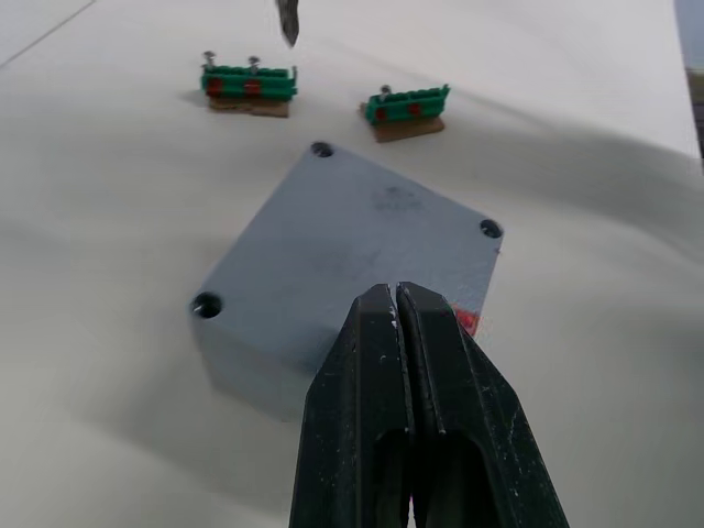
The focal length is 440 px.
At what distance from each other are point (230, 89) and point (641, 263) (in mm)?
232

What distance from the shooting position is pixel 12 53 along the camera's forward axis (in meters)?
0.216

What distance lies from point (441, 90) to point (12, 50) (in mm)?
224

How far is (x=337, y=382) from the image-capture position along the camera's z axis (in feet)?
0.213

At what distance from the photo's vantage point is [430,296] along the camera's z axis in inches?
3.39

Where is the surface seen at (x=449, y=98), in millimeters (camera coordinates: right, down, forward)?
(60, -103, 269)

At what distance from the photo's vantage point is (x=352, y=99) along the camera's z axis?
24.9cm

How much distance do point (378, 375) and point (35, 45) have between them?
26.6 cm

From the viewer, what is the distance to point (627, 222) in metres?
0.241

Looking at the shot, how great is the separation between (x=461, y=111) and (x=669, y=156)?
150 mm

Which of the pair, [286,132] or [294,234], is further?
[286,132]

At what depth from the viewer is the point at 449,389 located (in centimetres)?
6.2

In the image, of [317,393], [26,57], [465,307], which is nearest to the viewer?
[317,393]

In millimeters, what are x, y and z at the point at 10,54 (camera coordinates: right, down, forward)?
(-173, -106, 215)

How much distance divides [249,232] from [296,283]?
21 millimetres

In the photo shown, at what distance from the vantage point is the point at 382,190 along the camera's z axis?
0.140 m

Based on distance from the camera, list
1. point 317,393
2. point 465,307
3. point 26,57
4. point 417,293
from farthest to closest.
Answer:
point 26,57 → point 465,307 → point 417,293 → point 317,393

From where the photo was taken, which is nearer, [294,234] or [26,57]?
[294,234]

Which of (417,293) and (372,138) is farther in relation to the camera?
(372,138)

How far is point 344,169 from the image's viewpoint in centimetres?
14.3

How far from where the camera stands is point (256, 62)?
8.59 inches

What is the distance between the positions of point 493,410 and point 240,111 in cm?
20.7

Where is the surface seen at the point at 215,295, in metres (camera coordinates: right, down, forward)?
(-0.035, 0.008, 0.110)
